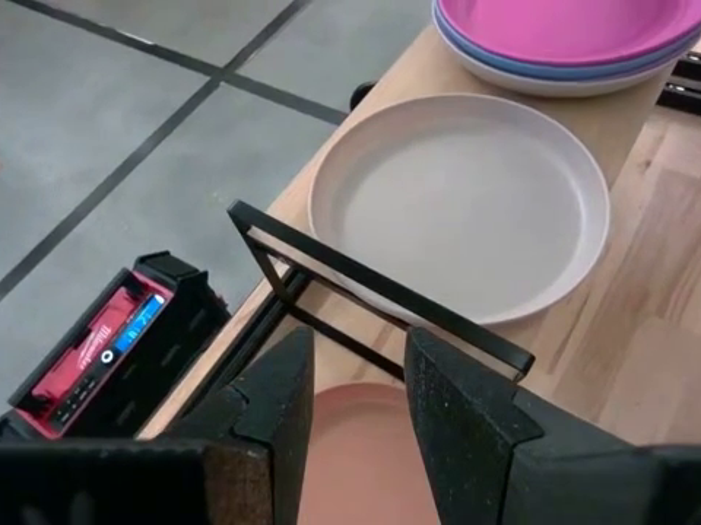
The separation between the fingertips and the pink plate at pixel 542,31 measures 36.1 cm.
